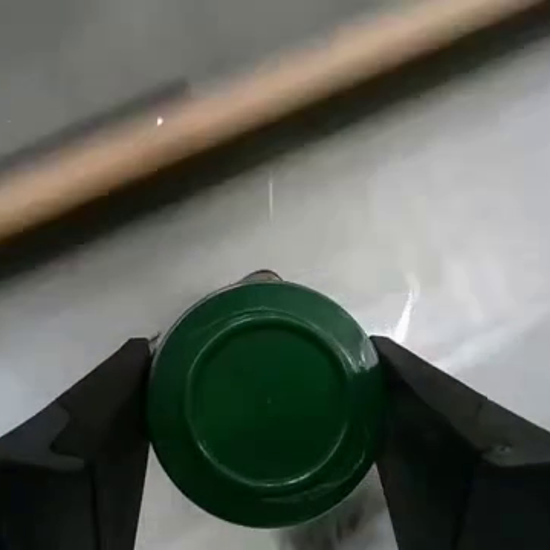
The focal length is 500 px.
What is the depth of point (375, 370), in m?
0.09
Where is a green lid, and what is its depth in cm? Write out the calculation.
Pixel: (265, 387)
Opposite edges: (148, 404), (382, 404)
Apparent size = 382 - 148 = 234 px
Physical size ≈ 4.2 cm
Distance = focal length * physical size / apparent size = 500 * 4.2 / 234 = 9.0 cm
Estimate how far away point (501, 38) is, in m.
0.23
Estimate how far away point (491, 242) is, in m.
0.23
